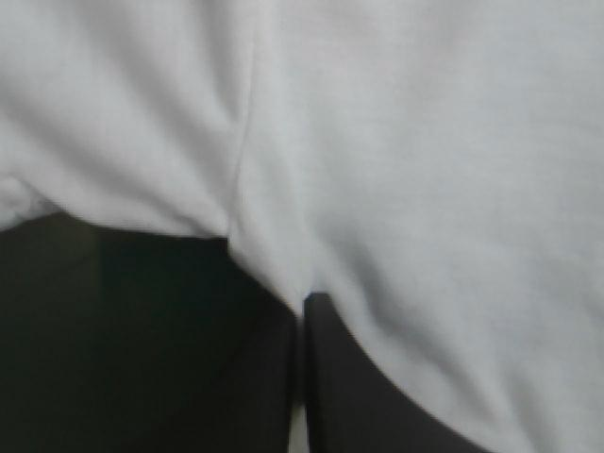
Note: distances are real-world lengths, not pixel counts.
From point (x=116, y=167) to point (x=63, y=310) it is 4.2 centimeters.
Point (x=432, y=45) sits 10.9 centimeters from the camera.
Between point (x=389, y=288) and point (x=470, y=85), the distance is 5.3 centimeters.
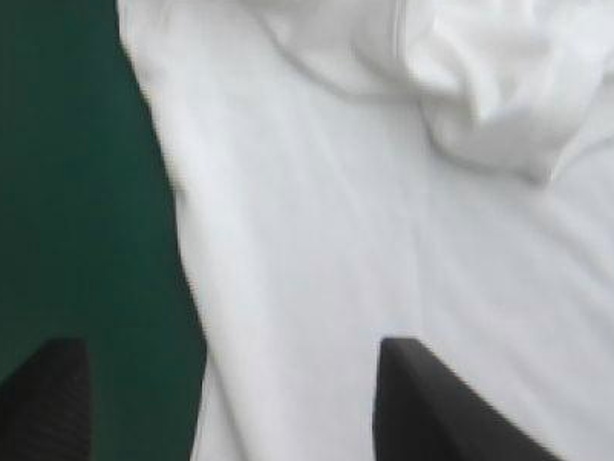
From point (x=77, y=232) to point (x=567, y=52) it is 24.1 centimeters.
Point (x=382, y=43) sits 36.0 centimeters from the camera.
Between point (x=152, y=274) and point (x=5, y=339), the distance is 7.3 centimeters.
